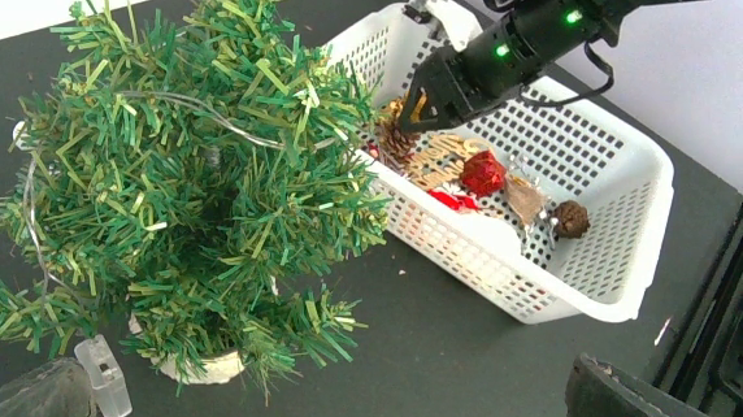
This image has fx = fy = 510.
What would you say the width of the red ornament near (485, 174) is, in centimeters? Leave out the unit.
4.2
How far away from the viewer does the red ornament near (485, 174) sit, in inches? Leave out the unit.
21.7
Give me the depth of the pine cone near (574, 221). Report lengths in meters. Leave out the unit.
0.534
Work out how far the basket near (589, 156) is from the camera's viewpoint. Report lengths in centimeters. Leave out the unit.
56.0
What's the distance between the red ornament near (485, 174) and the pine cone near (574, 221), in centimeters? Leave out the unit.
10.4
